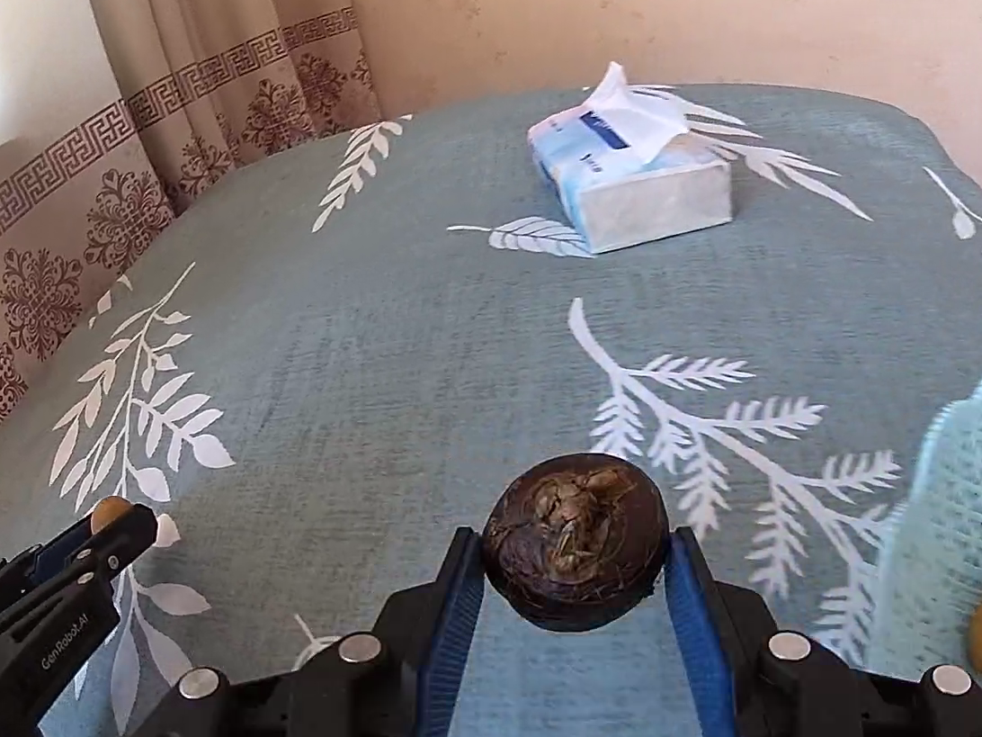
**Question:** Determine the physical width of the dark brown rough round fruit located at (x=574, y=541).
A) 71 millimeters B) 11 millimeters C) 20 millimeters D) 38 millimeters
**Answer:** D

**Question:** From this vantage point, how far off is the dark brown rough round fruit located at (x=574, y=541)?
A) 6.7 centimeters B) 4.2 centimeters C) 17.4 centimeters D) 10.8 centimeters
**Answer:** D

